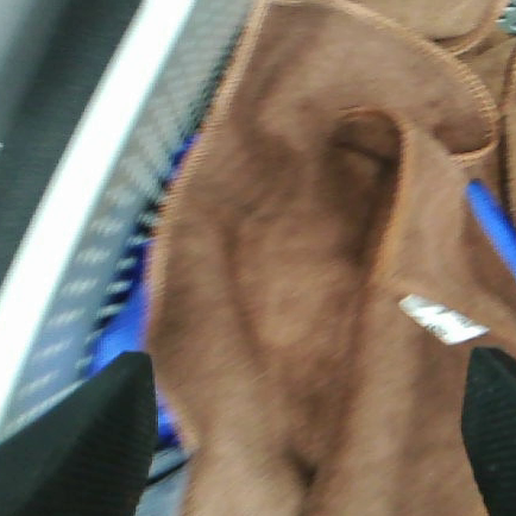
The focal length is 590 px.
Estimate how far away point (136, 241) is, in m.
0.234
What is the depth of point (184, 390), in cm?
20.7
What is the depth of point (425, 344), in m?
0.231
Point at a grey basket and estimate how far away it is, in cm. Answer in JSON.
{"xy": [98, 241], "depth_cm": 18.4}
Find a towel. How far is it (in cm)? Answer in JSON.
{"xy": [310, 216], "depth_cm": 23.0}
